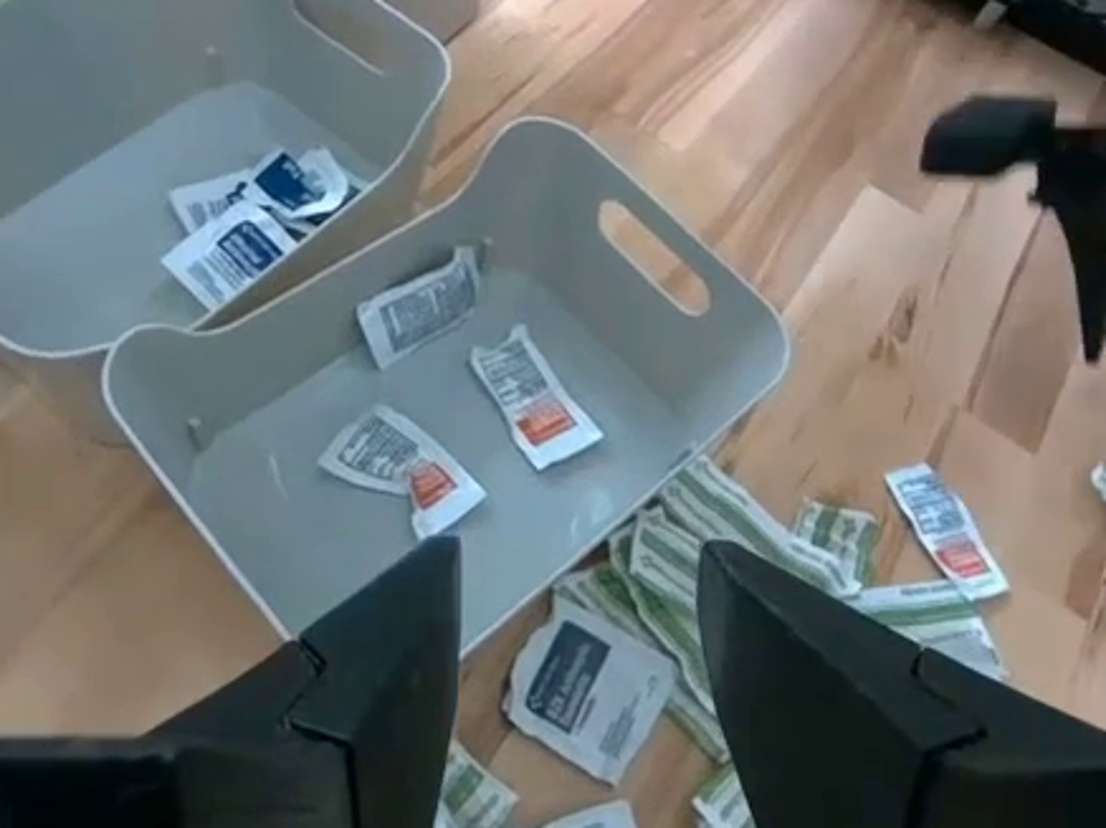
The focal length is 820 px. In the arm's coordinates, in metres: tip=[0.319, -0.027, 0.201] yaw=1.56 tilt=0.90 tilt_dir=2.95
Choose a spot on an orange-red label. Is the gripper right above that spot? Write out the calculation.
Orange-red label: at (545, 421)
Going straight down, the gripper lands at: (406, 787)
Gap right in the image ≈ 0.047 m
Gap up in the image ≈ 0.139 m
Image right, in the arm's axes = (cos(yaw), sin(yaw)) = (cos(1.56), sin(1.56)) = (0.011, 1.000)
Image up, in the arm's axes = (-sin(yaw), cos(yaw)) = (-1.000, 0.011)
Move = gap right × image right + gap up × image up = 0.047 × (0.011, 1.000) + 0.139 × (-1.000, 0.011) = (-0.138, 0.049) m
Goal = tip + move = (0.319, -0.027) + (-0.138, 0.049) = (0.181, 0.022) m
Length of the move = √((-0.138)² + 0.049²) = 0.146 m
Lined up (within 0.02 m)? 0.146 ≥ 0.02, so no
